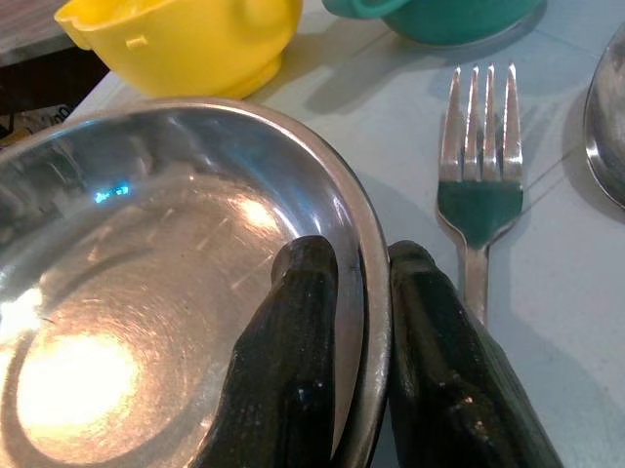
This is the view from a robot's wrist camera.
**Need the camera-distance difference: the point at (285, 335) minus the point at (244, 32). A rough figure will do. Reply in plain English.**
About -10 centimetres.

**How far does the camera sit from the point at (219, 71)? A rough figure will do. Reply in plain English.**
Depth: 17 centimetres.

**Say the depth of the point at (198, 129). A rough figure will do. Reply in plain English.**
It's roughly 15 centimetres from the lens.

